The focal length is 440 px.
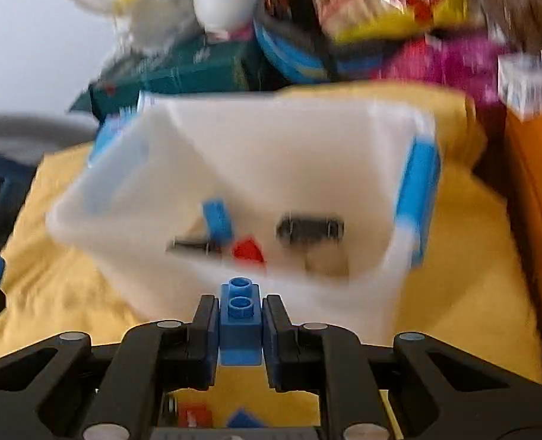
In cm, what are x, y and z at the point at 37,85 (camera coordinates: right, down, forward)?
(-54.7, -31.5, 90.1)

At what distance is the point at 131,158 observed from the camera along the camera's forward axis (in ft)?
1.307

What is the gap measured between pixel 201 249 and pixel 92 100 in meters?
0.386

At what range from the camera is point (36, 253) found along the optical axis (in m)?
0.494

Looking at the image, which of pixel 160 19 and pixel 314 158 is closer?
pixel 314 158

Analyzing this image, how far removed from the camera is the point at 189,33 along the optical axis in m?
0.667

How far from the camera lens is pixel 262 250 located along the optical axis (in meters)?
0.432

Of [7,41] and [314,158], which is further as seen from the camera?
[7,41]

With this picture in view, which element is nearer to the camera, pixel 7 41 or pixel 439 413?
pixel 439 413

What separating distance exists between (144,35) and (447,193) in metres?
0.508

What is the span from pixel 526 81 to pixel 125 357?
0.381 meters

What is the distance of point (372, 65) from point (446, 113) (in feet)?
0.584

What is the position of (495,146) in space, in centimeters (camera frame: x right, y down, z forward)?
(26.3, -8.2, 46.3)

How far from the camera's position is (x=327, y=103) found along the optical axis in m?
0.352

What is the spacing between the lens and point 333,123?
14.15 inches

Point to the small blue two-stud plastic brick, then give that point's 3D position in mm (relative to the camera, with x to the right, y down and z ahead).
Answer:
(240, 326), at (-9, 32, 128)

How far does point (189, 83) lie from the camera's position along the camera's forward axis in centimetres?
60.9

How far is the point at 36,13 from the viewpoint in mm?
754
